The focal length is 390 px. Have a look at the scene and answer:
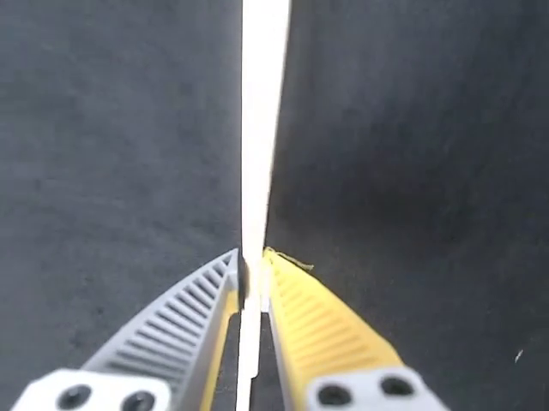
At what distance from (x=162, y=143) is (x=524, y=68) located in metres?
0.118

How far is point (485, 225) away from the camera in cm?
14.0

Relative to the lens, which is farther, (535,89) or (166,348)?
(535,89)

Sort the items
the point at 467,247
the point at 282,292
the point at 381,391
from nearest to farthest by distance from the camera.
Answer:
the point at 381,391 < the point at 282,292 < the point at 467,247

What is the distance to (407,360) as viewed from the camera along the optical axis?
0.163 m

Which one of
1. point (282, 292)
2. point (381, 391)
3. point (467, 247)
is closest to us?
point (381, 391)

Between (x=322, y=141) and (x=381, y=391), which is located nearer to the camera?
(x=381, y=391)

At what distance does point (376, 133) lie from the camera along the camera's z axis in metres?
0.129

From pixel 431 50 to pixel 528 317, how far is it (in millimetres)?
112

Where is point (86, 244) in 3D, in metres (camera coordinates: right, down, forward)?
(-0.068, 0.017, 0.148)

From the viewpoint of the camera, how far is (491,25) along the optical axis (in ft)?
0.383

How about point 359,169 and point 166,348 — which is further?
point 359,169

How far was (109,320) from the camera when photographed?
0.161 metres

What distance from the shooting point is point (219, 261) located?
0.121 metres

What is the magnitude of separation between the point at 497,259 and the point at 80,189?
154 millimetres

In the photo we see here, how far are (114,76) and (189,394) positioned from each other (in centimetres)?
9.8

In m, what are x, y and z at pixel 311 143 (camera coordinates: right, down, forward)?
(0.016, -0.019, 0.131)

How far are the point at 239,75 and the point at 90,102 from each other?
1.98 inches

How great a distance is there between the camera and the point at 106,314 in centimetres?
16.0

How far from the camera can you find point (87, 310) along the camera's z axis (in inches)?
6.28

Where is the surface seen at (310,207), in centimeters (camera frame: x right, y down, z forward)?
(1.6, 0.3, 13.9)

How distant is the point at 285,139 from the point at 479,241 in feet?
0.262

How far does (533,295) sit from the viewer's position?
0.494ft
